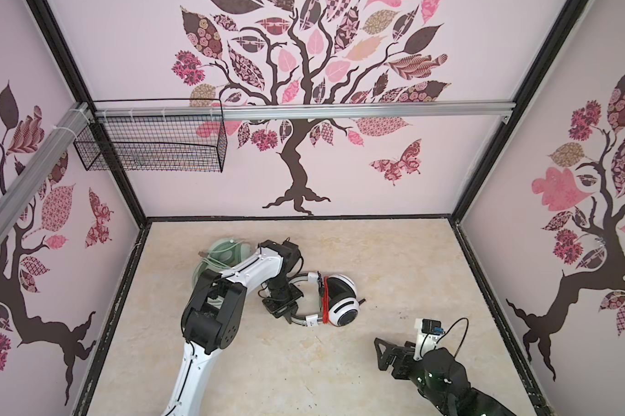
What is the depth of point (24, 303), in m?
0.72
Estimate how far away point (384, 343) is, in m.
0.75
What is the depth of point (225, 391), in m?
0.85
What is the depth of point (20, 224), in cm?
70.4
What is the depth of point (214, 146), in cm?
82.6
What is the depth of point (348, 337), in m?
0.94
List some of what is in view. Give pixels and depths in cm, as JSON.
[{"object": "black wire basket", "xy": [199, 144], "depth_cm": 81.0}]
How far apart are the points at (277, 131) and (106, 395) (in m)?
0.87
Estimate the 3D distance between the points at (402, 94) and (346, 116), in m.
0.16
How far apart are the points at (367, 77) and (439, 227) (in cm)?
60.9
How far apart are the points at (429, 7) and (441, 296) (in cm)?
76.3
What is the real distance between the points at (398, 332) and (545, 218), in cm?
48.4
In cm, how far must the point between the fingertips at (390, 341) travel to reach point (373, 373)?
12.0
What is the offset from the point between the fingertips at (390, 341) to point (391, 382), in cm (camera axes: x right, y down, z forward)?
1.7, 11.9, 4.2
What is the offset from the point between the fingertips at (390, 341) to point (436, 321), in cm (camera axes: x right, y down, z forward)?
6.6, -7.2, -10.7
